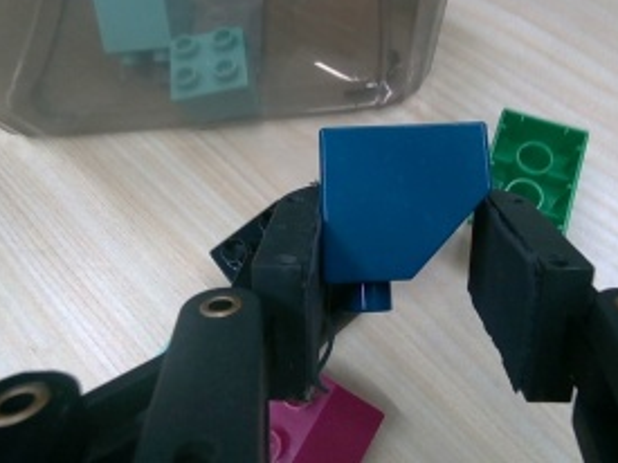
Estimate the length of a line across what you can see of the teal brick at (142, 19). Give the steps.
True size ≈ 2.8 cm
Edges: (97, 19), (192, 19)
Size in pixels = 192 - 97 = 95 px
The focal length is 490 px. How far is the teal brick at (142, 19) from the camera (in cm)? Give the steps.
Depth = focal length * true size / size in pixels = 490 * 2.8 / 95 = 14.4 cm
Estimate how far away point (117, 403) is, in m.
0.063
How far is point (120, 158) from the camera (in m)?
0.214
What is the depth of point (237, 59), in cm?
17.2
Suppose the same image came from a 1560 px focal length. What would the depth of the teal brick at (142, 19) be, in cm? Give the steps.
Depth = focal length * true size / size in pixels = 1560 * 2.8 / 95 = 46.0 cm
